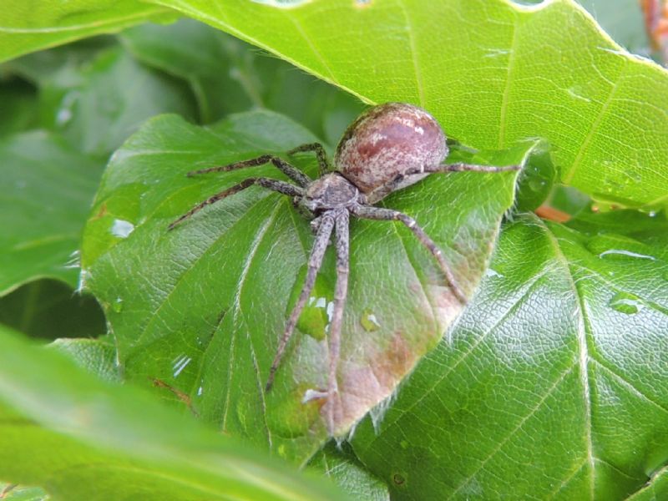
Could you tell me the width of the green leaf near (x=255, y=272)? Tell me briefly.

Just about 2.5 cm.

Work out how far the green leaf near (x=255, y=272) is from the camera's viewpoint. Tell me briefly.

Its depth is about 6.1 cm.

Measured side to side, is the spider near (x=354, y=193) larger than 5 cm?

No

